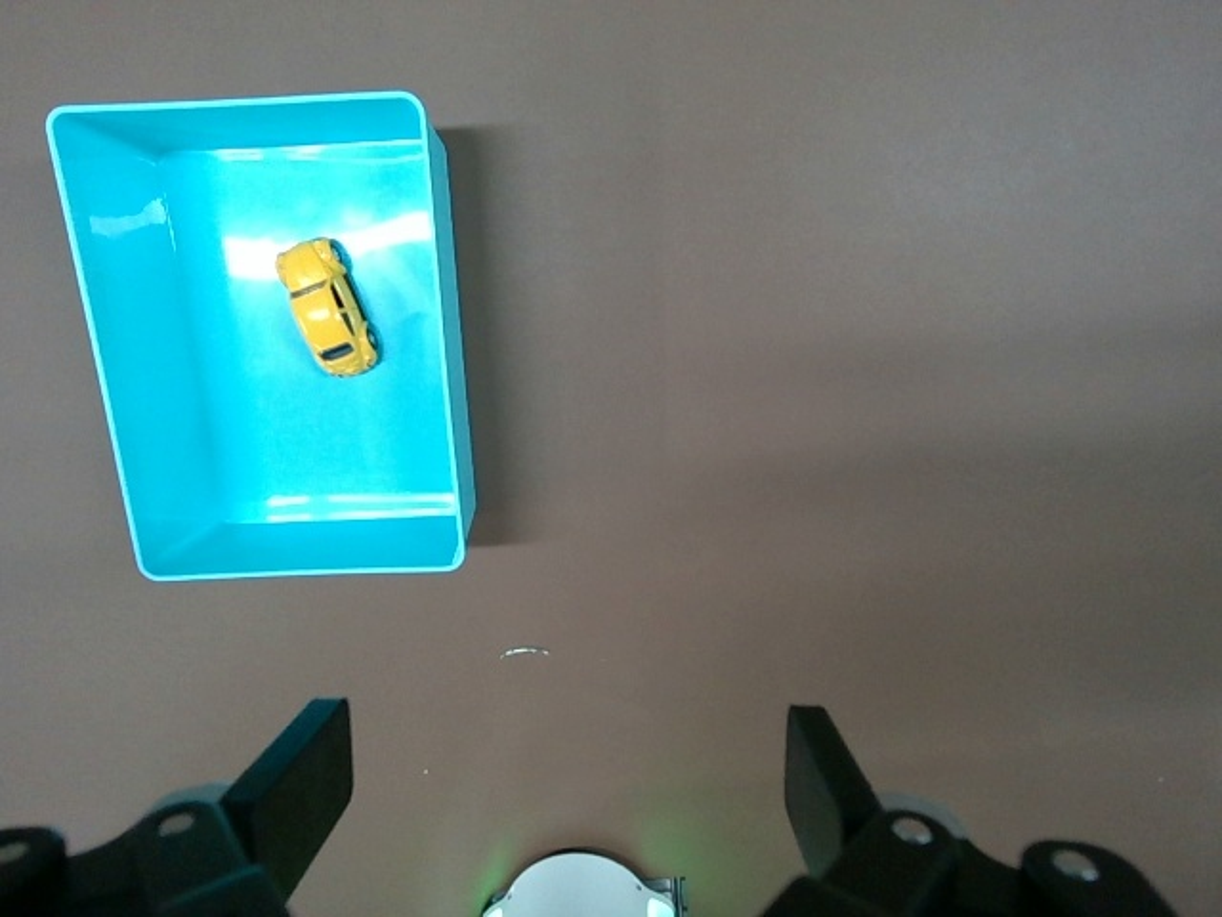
How long is the yellow beetle car? Measure in millimetres.

102mm

depth from camera for the teal bin
Measure in millimetres.

622mm

For a two-finger grasp, how wide is the yellow beetle car? Measure in millimetres.

45mm

Find the distance between the yellow beetle car and the camera. Measure in millimetres.

557mm

